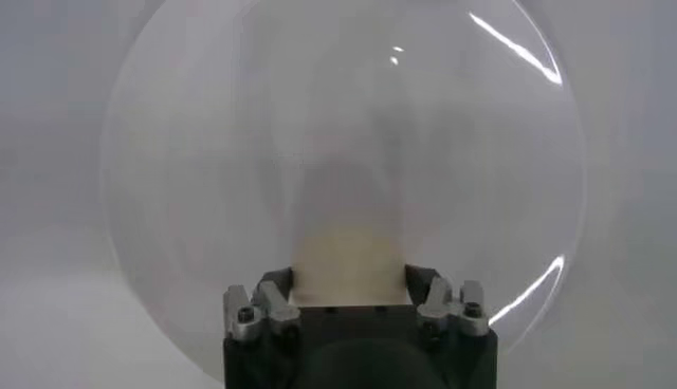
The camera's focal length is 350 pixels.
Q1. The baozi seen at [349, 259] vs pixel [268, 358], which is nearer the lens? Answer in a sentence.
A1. From the camera's viewpoint, the closer of the baozi seen at [349, 259] and pixel [268, 358] is pixel [268, 358].

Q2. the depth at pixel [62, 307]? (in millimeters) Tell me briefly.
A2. Along the camera's viewing axis, pixel [62, 307] is 241mm out.

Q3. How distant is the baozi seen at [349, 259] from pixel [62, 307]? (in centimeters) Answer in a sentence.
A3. The Euclidean distance from pixel [62, 307] to the baozi seen at [349, 259] measures 20.1cm.

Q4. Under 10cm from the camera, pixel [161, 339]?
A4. no

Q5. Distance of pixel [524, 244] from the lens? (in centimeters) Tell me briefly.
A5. Pixel [524, 244] appears at a camera distance of 24.4cm.

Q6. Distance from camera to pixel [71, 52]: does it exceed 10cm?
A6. yes

